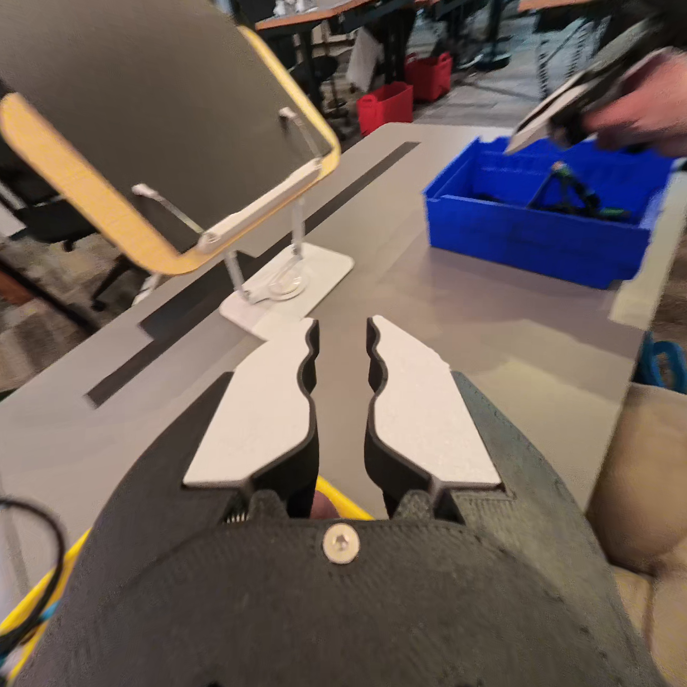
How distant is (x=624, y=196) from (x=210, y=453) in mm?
676

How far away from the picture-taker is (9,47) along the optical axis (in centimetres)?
30.8

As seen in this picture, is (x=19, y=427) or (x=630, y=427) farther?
(x=19, y=427)

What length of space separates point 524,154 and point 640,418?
452 millimetres

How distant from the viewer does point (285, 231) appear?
655 millimetres

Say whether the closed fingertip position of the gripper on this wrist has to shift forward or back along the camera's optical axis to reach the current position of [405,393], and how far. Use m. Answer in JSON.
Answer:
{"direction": "back", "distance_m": 0.058}

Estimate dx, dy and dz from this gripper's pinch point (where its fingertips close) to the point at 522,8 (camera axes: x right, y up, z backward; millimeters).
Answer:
(780, 1454, -1115)

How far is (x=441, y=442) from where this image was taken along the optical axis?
0.07 meters

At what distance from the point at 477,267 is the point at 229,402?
49.0 cm

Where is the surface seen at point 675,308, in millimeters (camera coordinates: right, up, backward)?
(1296, 136, -1126)

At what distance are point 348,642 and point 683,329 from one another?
163.3 centimetres

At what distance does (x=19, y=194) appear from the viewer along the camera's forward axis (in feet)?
4.85

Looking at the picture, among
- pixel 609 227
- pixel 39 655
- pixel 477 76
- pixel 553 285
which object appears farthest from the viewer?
pixel 477 76

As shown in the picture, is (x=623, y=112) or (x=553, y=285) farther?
(x=553, y=285)

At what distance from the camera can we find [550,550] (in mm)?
51

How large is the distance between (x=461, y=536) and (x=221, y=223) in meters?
0.38

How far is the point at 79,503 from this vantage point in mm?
363

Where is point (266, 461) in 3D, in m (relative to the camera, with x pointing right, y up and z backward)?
(-0.018, -0.027, -0.066)

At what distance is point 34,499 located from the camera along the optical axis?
379 mm

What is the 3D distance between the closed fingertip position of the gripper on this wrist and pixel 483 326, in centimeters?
32.9

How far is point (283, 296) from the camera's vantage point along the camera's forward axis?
511 millimetres

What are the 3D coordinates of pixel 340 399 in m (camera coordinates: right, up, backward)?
(-0.004, -0.074, -0.381)

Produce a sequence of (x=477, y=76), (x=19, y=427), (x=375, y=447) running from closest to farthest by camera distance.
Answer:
(x=375, y=447)
(x=19, y=427)
(x=477, y=76)

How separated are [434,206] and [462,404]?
45.6 centimetres

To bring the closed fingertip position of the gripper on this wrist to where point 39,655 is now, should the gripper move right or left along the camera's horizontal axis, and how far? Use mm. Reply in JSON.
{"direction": "left", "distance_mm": 43}

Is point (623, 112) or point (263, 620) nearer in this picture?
point (263, 620)

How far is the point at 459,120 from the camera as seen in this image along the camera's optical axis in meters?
2.55
